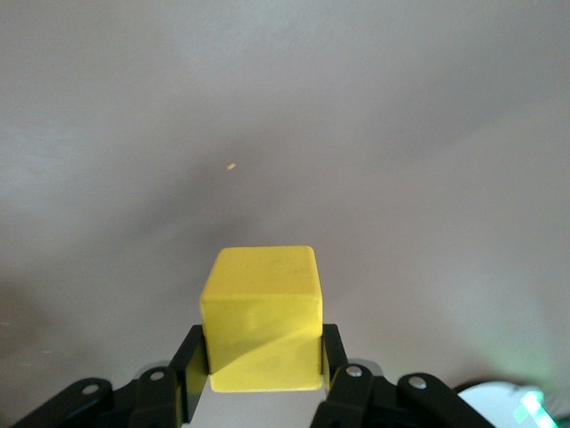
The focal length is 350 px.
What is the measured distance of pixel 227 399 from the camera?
1.505 ft

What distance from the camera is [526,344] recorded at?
0.476 m

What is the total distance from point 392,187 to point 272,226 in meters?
0.131

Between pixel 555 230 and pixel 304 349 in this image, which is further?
pixel 555 230

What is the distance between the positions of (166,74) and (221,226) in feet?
0.497

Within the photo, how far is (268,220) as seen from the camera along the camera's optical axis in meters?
0.362

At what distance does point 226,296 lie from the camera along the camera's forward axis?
136 millimetres

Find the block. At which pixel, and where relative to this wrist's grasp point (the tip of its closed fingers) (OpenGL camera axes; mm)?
(261, 317), offset (1, 19, 27)

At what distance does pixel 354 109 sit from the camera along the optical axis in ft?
1.064

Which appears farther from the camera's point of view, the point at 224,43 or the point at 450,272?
the point at 450,272

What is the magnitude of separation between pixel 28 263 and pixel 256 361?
1.092 feet

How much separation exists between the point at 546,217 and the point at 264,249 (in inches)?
14.92

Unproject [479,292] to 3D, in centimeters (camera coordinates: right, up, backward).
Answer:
(24.2, -9.7, -43.0)

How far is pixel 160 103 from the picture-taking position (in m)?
0.306

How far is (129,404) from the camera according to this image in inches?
4.23

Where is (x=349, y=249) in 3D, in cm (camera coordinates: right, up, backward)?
(7.0, -3.8, -38.6)

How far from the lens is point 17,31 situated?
27.4 cm

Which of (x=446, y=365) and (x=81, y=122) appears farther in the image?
(x=446, y=365)
